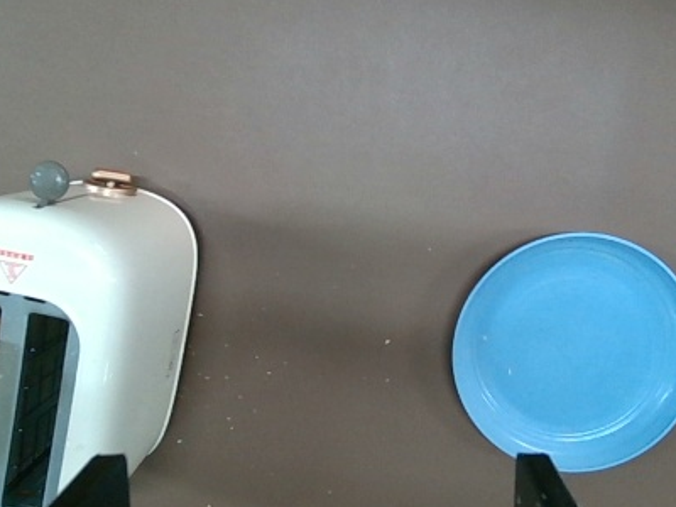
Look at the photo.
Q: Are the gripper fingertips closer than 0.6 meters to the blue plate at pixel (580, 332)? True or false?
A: True.
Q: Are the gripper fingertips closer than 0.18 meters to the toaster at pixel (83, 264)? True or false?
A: False.
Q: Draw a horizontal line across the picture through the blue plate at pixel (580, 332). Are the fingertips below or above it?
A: Below.
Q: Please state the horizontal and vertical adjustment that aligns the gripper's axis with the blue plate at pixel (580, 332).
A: Right 0.186 meters / down 0.062 meters.
